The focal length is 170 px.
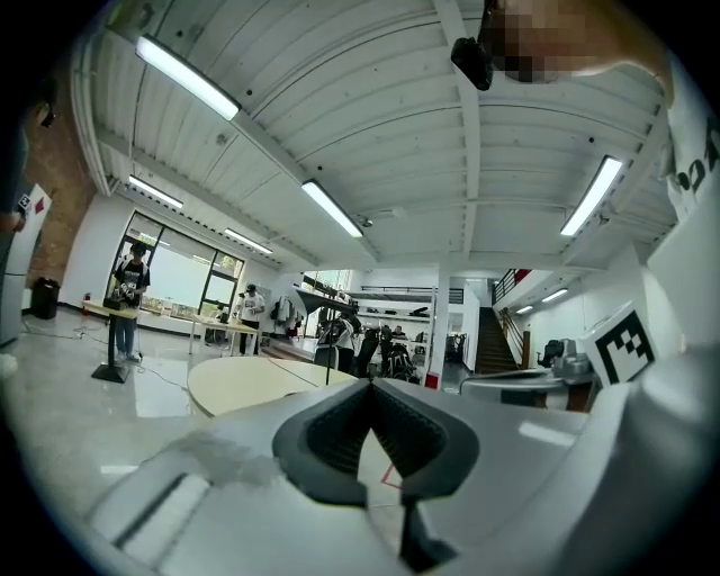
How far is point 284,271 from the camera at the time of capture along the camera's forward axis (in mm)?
4499

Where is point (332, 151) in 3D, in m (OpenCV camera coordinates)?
(-0.293, -1.359, 1.344)

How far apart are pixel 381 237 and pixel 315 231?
1.188 metres

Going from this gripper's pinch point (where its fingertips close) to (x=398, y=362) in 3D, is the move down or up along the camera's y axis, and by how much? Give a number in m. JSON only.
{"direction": "down", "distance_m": 0.754}

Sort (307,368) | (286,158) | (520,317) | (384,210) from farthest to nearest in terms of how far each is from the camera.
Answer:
(520,317) → (384,210) → (286,158) → (307,368)

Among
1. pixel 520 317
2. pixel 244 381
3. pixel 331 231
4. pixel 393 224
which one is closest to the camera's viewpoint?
pixel 244 381

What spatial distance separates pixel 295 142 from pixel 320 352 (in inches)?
81.74

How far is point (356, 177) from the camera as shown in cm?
164.0

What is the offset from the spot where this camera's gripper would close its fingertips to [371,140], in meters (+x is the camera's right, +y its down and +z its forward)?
(0.071, -1.392, 1.083)

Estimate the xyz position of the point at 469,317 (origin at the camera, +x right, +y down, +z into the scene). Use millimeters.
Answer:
(2948, 713, 4203)

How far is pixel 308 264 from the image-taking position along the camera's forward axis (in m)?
4.204

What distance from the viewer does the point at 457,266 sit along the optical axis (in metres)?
2.700

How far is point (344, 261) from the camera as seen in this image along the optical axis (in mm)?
3785

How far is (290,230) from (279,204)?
73.0 centimetres

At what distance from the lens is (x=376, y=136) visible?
45.53 inches

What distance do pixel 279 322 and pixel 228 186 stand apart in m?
3.781

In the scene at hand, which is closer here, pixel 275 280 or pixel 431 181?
pixel 431 181

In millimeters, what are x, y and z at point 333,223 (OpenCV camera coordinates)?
(-470, -1108, 2590)

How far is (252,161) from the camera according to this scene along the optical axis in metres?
1.451

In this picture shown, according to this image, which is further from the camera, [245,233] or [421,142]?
[245,233]

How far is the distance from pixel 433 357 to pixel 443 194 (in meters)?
2.400

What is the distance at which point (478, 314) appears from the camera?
371.9 centimetres

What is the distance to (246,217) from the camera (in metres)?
2.535

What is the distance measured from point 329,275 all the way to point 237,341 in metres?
2.995

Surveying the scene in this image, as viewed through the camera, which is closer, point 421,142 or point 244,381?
point 244,381

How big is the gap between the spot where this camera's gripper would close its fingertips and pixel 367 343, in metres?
2.128

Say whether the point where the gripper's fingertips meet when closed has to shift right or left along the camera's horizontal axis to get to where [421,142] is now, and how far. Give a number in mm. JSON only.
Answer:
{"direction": "right", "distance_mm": 494}
